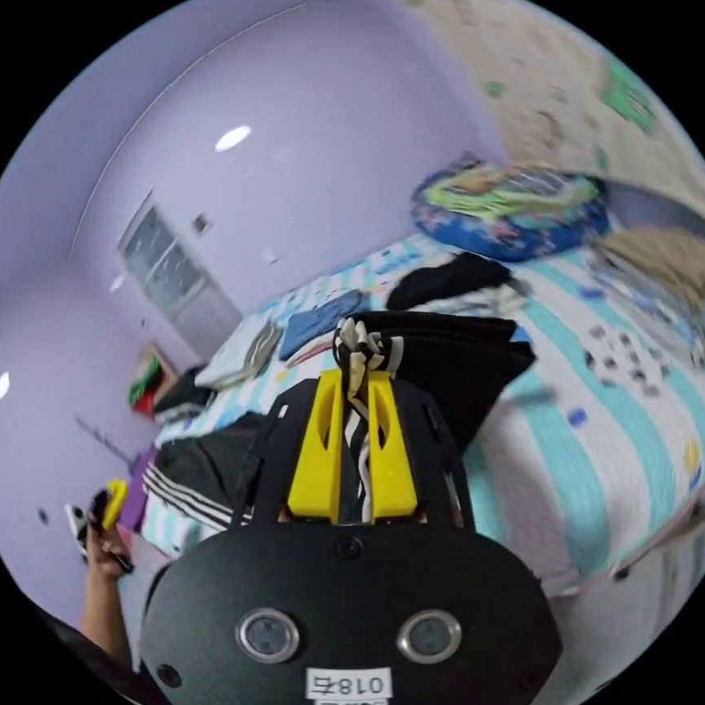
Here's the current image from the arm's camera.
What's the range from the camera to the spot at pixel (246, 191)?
I'd say 134.4 cm.
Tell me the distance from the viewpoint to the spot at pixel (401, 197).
It's about 135.7 cm away.
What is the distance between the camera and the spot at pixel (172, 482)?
Maybe 49.3 cm.
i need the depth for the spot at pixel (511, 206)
The spot at pixel (511, 206) sits about 54.2 cm away.
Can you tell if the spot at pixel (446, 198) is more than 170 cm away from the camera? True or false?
false
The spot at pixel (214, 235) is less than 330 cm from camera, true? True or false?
true
